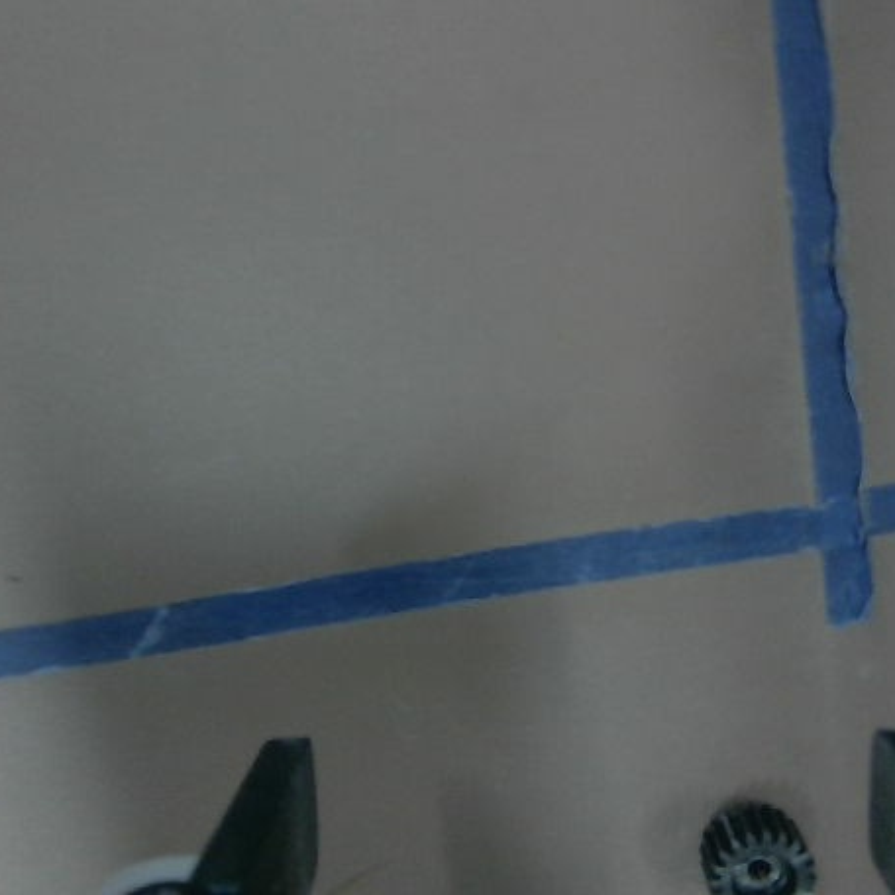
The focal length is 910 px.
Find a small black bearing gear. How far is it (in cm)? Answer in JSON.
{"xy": [756, 854], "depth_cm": 18.4}
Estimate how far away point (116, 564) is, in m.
0.18
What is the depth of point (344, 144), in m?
0.17
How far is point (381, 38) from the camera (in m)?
0.17
